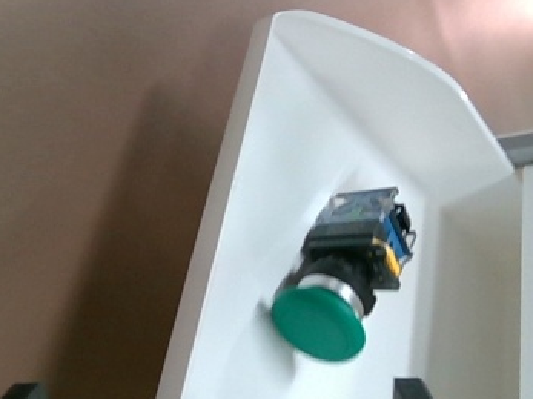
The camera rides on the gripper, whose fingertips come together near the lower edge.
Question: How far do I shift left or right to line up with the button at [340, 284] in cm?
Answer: right by 4.3

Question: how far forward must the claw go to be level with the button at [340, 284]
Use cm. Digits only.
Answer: 7.6

